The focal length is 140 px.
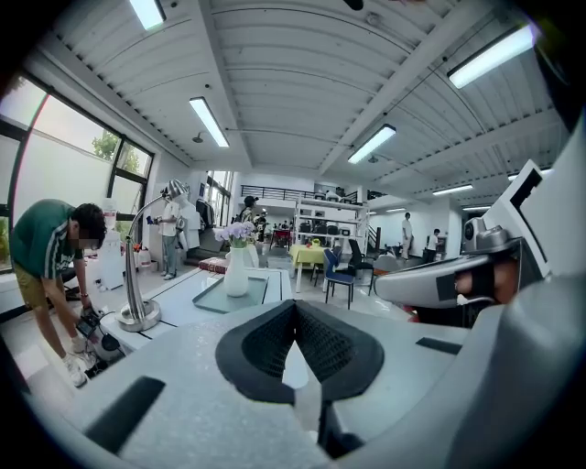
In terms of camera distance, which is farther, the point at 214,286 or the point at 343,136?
the point at 343,136

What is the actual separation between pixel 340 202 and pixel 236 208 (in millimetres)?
3422

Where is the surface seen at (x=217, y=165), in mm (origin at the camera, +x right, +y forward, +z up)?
(-2036, 3199, 1822)

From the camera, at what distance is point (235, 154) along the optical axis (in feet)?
9.575

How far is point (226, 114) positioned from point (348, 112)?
1823mm

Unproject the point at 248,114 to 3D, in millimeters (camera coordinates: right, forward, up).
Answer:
(-696, 1680, 1843)

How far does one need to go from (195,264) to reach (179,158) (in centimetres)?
255.6

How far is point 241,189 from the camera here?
4.643 metres

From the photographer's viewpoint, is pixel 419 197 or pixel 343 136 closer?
pixel 343 136

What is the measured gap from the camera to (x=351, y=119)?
5.464 ft

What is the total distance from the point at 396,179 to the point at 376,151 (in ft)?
4.757

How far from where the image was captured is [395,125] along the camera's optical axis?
1.521m

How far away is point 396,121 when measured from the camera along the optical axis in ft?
4.683

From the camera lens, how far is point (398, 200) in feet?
14.393

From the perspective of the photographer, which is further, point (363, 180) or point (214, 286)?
point (363, 180)

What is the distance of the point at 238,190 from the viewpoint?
4552 millimetres

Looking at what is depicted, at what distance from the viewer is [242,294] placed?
0.524 metres

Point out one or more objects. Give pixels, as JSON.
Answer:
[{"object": "shelf", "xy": [323, 215]}]
